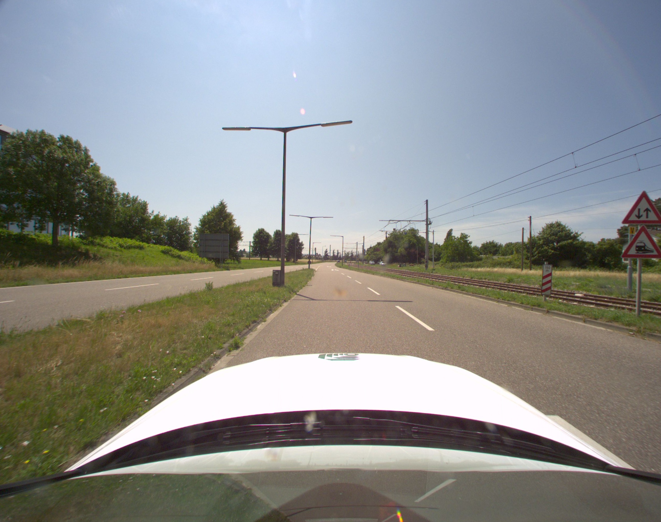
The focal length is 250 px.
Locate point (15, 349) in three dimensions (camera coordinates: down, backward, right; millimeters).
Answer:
(1308, -3658, -4729)

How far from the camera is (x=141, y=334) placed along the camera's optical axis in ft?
14.2

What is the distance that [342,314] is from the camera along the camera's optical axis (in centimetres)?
692

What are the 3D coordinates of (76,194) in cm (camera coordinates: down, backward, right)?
(-546, -2109, -2203)

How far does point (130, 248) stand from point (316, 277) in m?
27.4

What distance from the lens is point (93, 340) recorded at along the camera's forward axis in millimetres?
3862

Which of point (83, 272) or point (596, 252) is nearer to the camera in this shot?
point (83, 272)

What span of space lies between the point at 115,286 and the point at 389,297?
13457 millimetres

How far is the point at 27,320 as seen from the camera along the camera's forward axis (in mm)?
5961

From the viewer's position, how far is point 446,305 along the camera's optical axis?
8308 mm

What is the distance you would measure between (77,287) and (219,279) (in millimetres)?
7591

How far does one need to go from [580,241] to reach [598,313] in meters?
59.6

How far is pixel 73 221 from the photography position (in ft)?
69.1

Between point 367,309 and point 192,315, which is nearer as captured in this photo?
point 192,315

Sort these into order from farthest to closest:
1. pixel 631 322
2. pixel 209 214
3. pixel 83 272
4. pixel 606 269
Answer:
pixel 606 269 → pixel 209 214 → pixel 83 272 → pixel 631 322

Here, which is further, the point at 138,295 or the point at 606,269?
the point at 606,269

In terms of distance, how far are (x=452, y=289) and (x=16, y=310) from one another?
51.0ft

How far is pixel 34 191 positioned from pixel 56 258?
17.7 feet

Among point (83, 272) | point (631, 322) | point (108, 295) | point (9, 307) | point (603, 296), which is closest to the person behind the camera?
point (631, 322)

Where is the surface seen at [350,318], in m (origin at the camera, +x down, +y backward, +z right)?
(1.58, -6.71, 0.41)

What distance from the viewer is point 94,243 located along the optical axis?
2356 centimetres

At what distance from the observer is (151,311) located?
256 inches

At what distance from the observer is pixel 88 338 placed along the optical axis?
3915 mm
